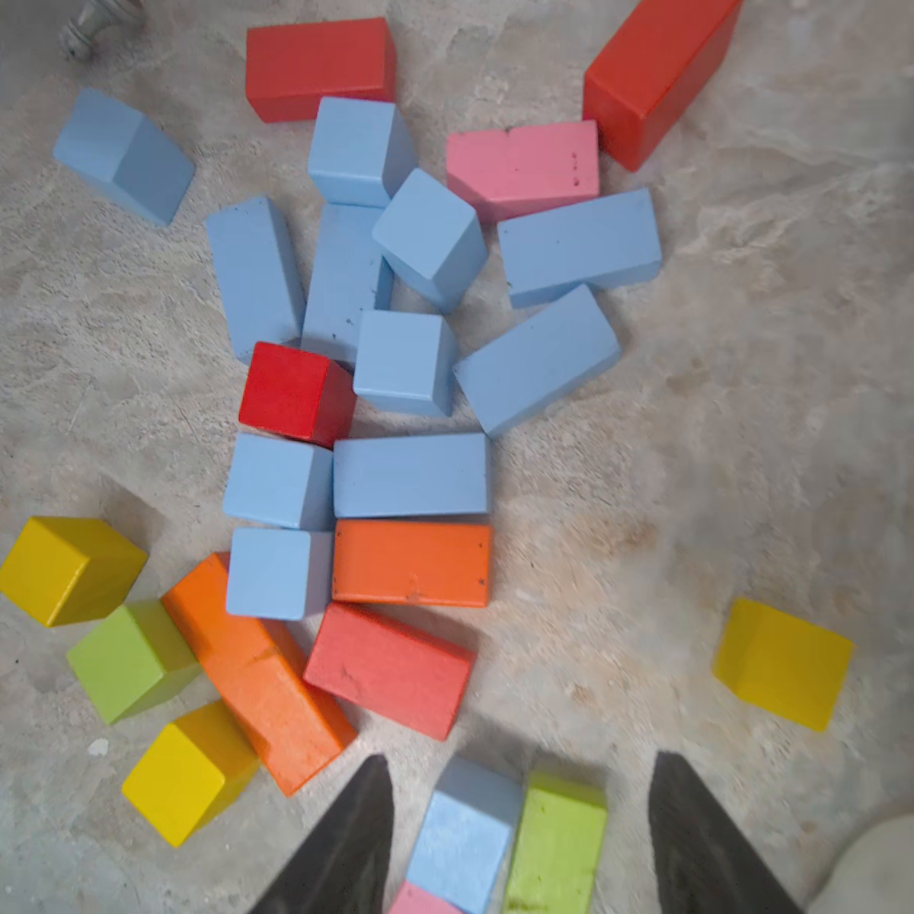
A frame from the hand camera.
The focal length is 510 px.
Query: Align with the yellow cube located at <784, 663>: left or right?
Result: right
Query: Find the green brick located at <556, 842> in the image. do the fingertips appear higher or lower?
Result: higher
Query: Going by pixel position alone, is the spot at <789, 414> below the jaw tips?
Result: no
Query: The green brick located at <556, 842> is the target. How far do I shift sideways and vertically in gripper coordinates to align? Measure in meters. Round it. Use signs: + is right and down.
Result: [0.01, 0.10]
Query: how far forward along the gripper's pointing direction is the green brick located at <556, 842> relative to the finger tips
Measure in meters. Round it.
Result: 0.05
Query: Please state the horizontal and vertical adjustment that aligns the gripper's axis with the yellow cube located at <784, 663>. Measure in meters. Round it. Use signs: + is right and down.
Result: [0.09, 0.04]
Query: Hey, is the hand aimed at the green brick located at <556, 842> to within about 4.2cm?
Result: no
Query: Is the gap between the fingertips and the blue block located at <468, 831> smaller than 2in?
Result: no
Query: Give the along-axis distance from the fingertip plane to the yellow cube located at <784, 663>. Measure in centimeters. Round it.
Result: 6
